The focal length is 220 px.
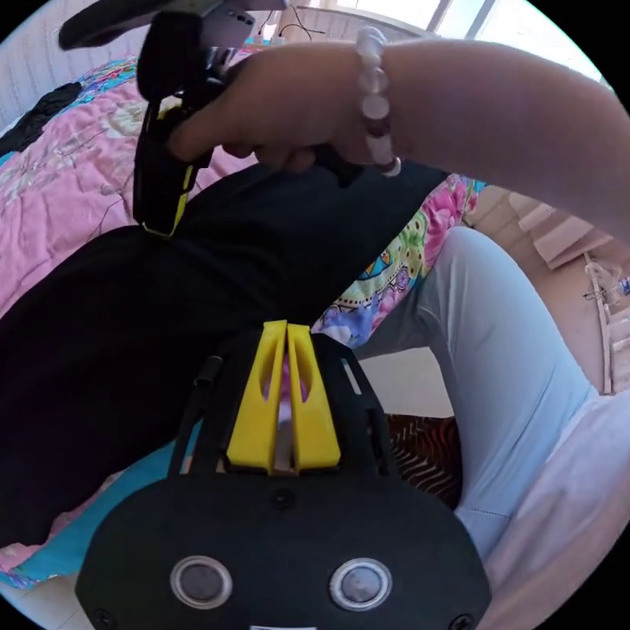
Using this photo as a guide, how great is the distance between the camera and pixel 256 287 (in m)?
0.182

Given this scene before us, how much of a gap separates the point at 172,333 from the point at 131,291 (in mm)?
50

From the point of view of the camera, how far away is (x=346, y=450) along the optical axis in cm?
6.3

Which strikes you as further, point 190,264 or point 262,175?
point 262,175

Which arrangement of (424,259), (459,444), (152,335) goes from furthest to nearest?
1. (424,259)
2. (459,444)
3. (152,335)

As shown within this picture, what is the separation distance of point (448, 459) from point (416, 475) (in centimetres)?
5.3

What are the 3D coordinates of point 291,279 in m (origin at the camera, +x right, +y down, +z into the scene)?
(-0.021, -0.032, 0.197)

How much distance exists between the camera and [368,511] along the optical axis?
42 mm

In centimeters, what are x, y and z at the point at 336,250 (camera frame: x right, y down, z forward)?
(2.3, -6.5, 22.3)

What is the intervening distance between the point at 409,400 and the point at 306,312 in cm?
86.2

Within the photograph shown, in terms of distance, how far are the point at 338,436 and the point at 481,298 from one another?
32.8 cm

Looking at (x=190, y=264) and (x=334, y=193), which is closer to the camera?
(x=190, y=264)

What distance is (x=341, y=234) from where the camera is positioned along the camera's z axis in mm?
227

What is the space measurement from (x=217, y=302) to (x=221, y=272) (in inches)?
1.00

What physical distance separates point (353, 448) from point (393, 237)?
10.38 inches

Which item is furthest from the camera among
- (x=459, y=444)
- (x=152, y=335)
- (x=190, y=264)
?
(x=459, y=444)

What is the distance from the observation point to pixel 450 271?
1.107 ft

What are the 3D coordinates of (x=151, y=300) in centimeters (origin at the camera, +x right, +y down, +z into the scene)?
(-12.5, -1.2, 14.4)

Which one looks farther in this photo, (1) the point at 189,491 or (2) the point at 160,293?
(2) the point at 160,293

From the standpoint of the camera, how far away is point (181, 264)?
0.163 metres

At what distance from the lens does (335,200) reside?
23.2cm

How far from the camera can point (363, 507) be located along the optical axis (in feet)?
0.141

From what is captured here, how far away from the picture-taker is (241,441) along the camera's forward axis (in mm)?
61
